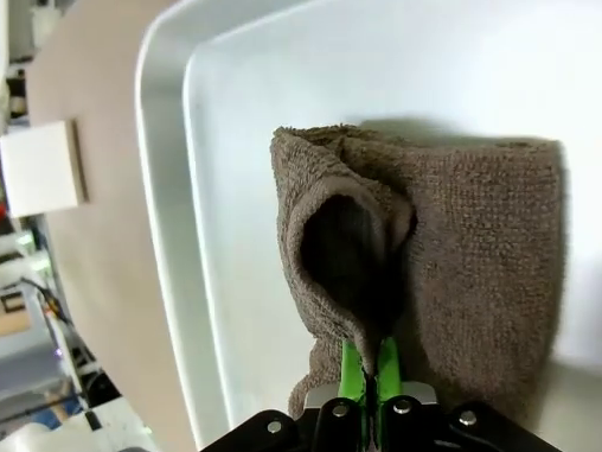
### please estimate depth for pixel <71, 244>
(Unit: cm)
About 64.1 centimetres from the camera.

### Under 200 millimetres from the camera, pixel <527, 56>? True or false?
True.

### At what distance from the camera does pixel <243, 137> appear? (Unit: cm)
About 20.7 centimetres from the camera.

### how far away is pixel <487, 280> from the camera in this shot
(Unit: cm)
Estimated at 11.3 centimetres.

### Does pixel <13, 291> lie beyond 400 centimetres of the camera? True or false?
False.

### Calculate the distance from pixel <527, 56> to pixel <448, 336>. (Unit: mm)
roughly 85 millimetres

